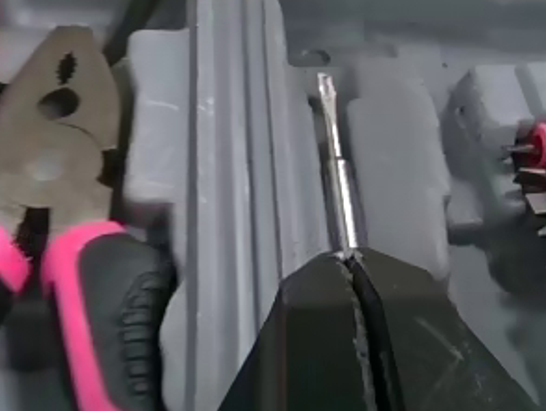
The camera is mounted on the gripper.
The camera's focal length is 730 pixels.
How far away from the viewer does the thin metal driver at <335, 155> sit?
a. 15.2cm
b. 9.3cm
a
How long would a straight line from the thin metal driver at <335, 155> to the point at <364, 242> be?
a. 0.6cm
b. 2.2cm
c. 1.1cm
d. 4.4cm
b
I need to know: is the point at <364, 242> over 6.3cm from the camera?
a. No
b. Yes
b
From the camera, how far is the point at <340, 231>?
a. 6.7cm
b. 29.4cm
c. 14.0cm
c
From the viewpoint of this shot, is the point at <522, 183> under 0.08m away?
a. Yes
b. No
b
